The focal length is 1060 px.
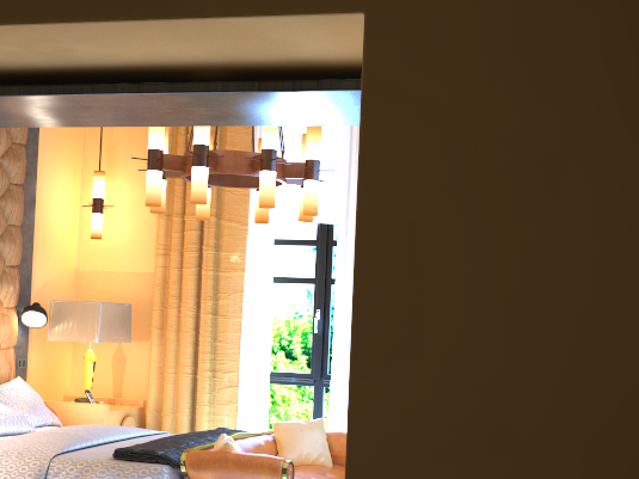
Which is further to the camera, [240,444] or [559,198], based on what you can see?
[240,444]

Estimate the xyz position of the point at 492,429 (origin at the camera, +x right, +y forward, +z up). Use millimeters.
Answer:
(467, 2814, -513)

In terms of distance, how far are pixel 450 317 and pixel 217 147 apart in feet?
18.1

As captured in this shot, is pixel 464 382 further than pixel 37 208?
No

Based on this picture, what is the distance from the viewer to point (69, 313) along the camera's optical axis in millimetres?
7875

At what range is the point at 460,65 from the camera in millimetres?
2938

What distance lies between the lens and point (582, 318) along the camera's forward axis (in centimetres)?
277

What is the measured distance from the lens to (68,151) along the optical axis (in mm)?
8568

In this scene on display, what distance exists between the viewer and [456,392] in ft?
9.36

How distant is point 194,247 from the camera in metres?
8.14

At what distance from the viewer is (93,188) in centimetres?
843

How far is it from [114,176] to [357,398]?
605 cm

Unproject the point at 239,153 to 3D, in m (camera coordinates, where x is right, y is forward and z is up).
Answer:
(-0.44, 5.98, 0.48)

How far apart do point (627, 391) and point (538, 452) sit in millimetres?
287

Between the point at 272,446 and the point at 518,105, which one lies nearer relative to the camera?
the point at 518,105

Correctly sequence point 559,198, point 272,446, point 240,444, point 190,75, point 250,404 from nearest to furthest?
point 559,198, point 190,75, point 240,444, point 272,446, point 250,404

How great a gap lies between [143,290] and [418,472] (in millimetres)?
5859

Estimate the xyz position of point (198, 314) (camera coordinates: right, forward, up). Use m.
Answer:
(-0.92, 8.17, -0.58)

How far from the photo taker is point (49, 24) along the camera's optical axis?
335 centimetres

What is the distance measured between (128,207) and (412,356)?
19.6 ft

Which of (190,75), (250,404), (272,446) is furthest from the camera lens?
(250,404)

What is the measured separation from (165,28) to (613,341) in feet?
5.39

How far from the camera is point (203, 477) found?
568 cm
